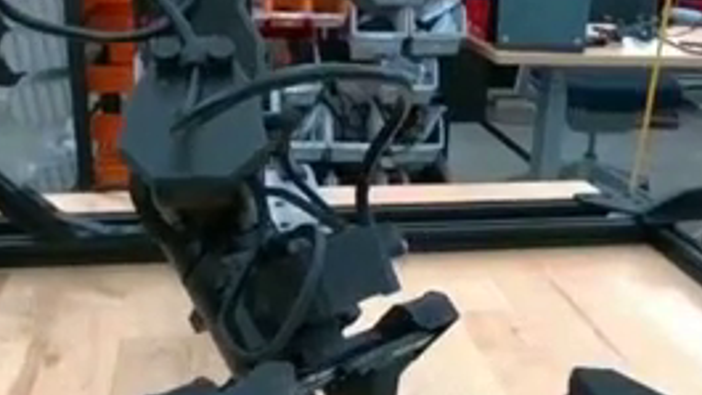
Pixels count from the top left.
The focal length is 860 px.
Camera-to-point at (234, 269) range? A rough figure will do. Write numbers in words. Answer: Forty centimetres
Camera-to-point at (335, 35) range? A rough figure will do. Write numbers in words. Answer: Two hundred twenty-two centimetres
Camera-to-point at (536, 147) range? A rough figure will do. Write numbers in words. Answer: Two hundred fifty-nine centimetres
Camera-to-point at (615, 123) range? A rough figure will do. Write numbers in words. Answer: Two hundred sixty centimetres
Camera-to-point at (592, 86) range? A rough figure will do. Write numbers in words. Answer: Two hundred fifty-five centimetres
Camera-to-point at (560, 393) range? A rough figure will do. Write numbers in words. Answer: Fifty-one centimetres
